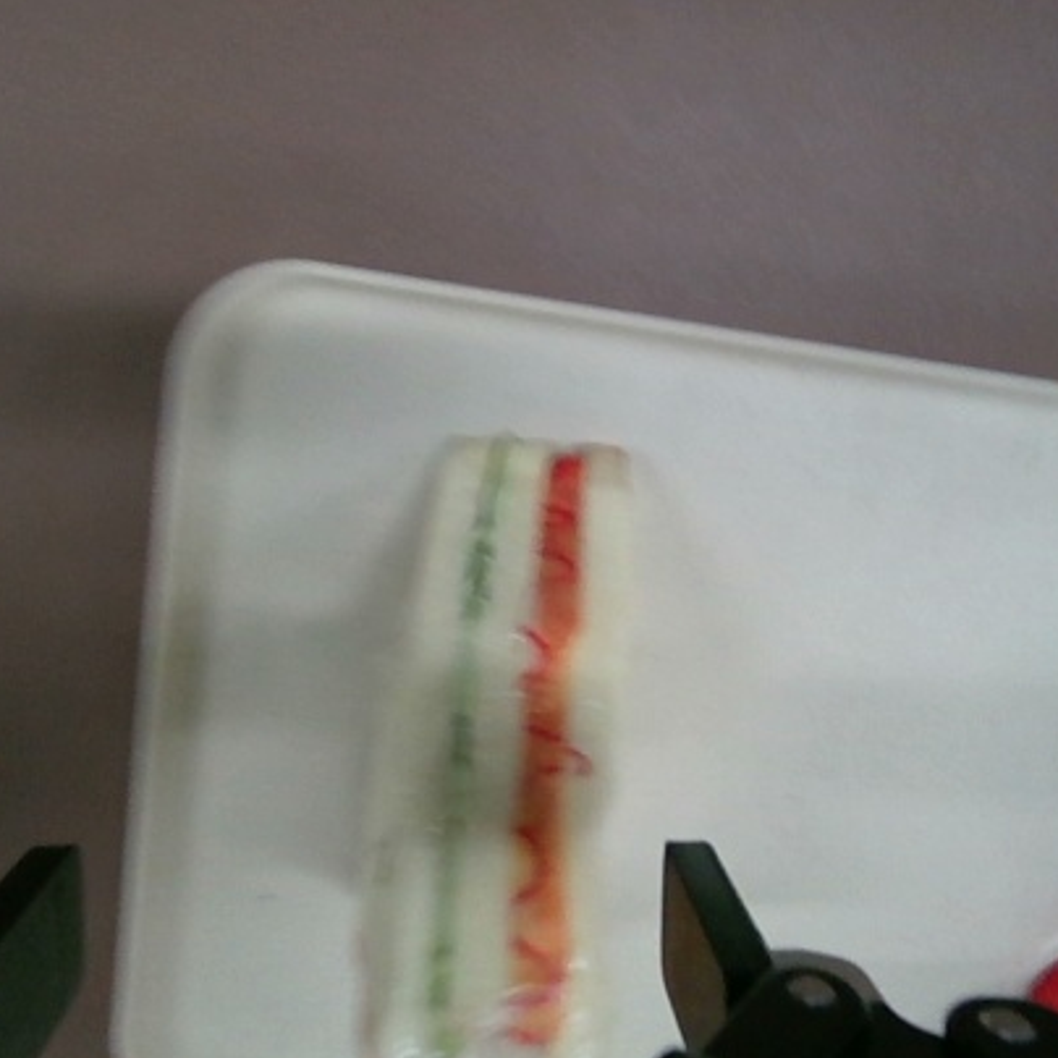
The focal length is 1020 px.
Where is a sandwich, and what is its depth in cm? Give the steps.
Pixel: (509, 729)
Endpoints: (372, 744), (609, 764)
Apparent span = sqrt((609 - 372)**2 + (764 - 744)**2) = 238 px
Real span ~ 5.5 cm
Depth = focal length * real span / apparent span = 1020 * 5.5 / 238 = 23.6 cm
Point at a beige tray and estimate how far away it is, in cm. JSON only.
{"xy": [904, 593], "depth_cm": 29.0}
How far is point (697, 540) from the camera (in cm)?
28.6
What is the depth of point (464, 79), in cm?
26.6
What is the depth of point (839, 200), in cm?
27.2
